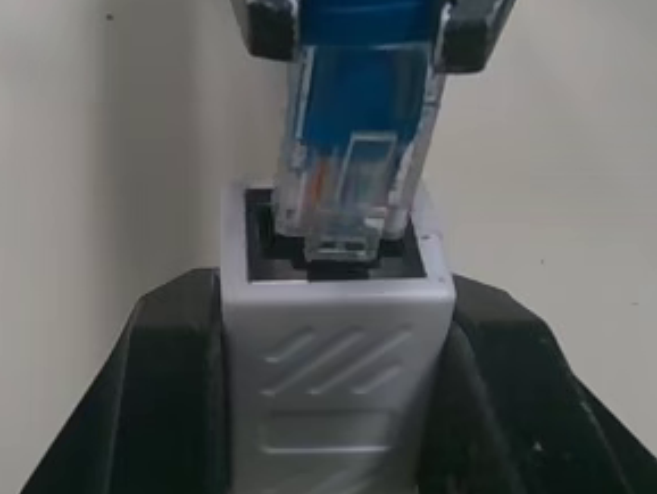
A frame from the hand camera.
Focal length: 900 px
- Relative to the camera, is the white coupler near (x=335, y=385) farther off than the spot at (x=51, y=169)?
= No.
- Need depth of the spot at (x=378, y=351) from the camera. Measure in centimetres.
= 8.0
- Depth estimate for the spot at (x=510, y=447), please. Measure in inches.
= 2.7
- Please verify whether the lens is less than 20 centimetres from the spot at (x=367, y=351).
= Yes.
